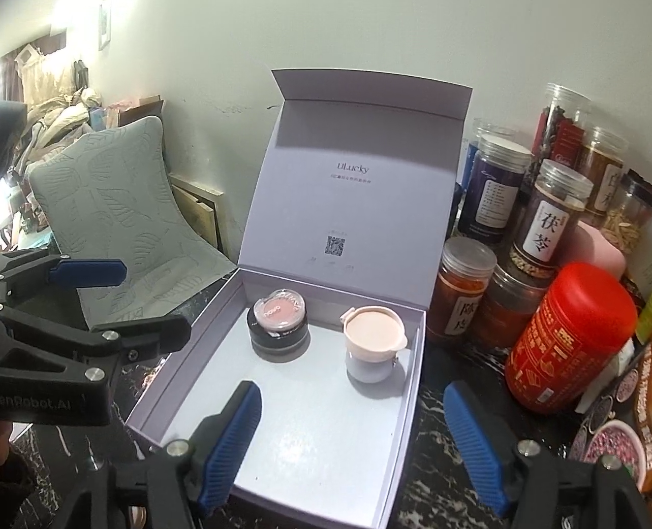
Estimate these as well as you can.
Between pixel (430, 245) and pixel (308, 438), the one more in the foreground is pixel (308, 438).
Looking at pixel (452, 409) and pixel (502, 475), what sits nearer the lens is pixel (502, 475).
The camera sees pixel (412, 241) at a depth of 31.3 centimeters.
